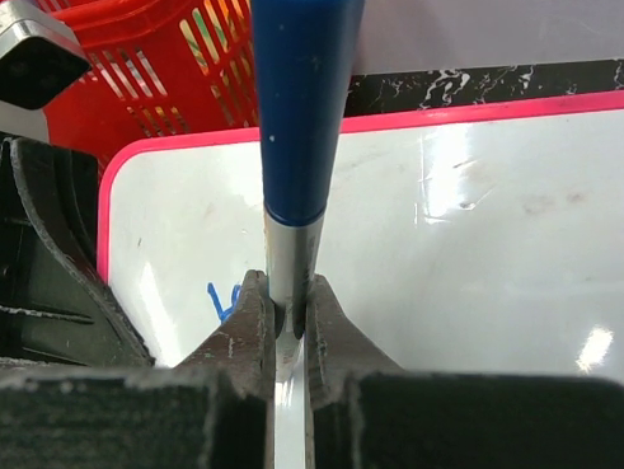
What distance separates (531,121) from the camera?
16.3 cm

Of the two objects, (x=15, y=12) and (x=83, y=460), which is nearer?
(x=83, y=460)

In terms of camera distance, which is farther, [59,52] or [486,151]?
[59,52]

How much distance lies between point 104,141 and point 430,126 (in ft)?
1.160

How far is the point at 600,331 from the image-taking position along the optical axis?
6.00 inches

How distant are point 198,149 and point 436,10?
0.421 meters

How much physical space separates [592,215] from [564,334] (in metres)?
0.038

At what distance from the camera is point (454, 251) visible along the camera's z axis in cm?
17.0

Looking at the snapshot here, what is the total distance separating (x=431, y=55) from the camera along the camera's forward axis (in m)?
0.569

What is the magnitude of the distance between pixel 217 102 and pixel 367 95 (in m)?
0.260

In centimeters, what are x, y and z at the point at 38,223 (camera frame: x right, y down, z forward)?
(-11.9, -0.5, 21.2)

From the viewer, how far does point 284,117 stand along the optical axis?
0.060m

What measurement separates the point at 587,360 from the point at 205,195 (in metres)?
0.148

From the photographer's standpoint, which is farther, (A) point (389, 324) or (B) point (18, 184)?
(B) point (18, 184)

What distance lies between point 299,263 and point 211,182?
11.7 centimetres

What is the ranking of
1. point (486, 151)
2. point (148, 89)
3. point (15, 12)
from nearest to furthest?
point (486, 151)
point (15, 12)
point (148, 89)

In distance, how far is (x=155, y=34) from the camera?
0.311m

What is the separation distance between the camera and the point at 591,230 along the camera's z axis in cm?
15.5

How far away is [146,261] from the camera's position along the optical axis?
21.5 cm

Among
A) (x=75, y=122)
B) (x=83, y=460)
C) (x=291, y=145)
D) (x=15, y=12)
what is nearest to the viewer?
(x=83, y=460)

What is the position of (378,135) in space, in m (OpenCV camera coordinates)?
(0.024, -0.036, 0.180)

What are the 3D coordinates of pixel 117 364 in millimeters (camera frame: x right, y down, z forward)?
(-83, 55, 209)

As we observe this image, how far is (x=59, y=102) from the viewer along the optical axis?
41.1 cm
